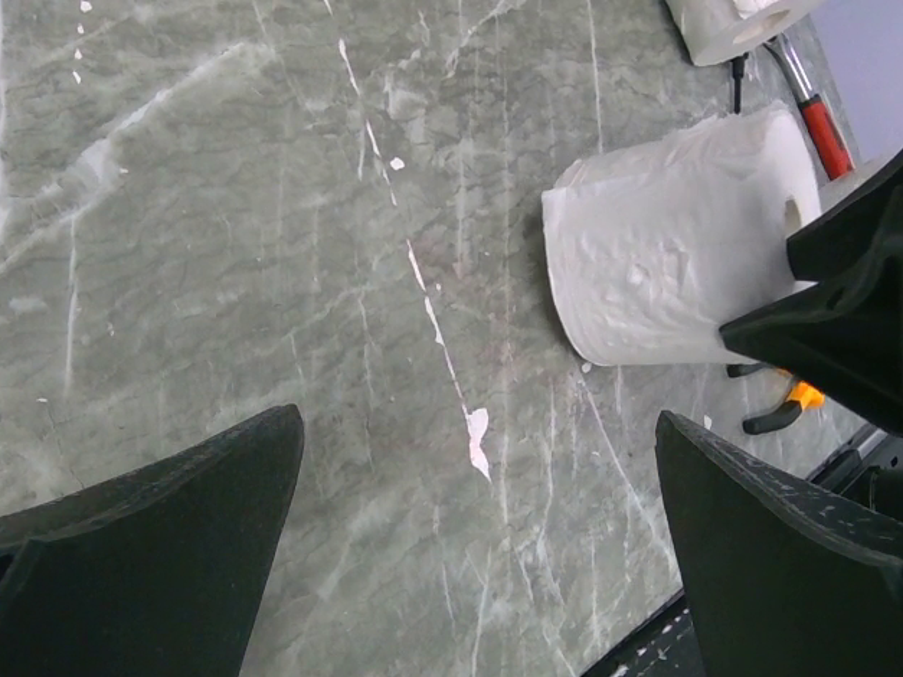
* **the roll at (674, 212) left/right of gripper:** Right
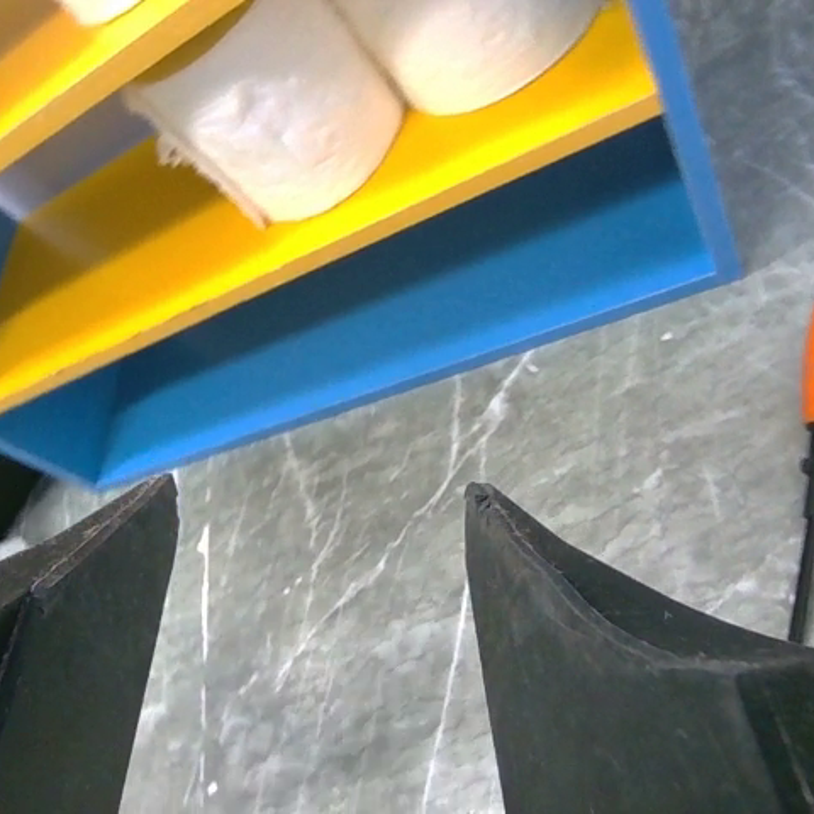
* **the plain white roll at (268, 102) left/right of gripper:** Left
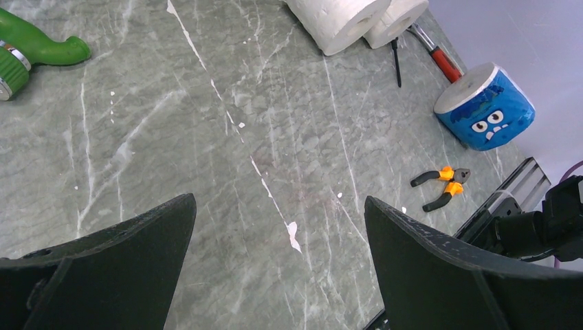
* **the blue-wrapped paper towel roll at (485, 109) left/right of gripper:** Right
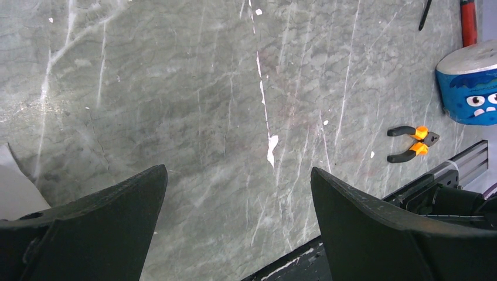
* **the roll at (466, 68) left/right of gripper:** Right
